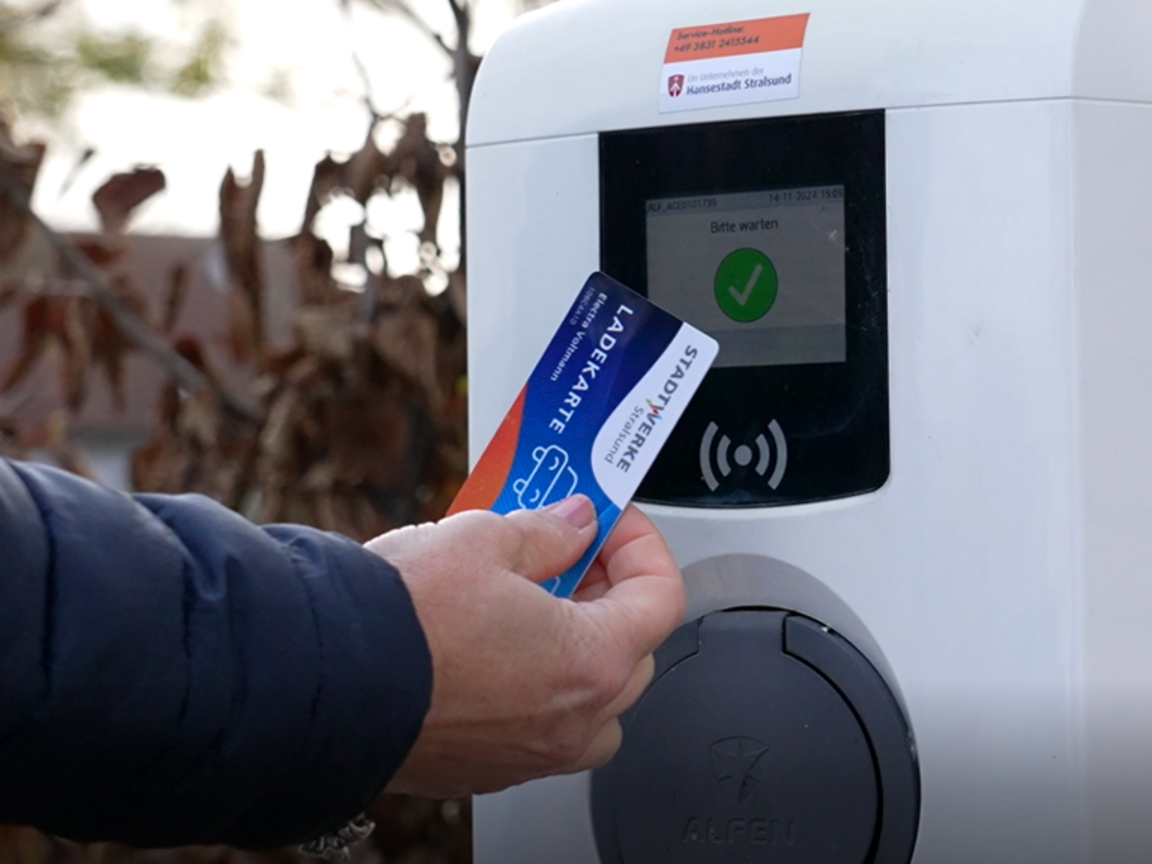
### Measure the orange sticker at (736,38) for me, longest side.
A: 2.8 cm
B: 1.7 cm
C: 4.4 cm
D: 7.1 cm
C

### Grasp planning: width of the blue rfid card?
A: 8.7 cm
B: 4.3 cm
B

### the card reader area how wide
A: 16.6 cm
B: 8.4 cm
B

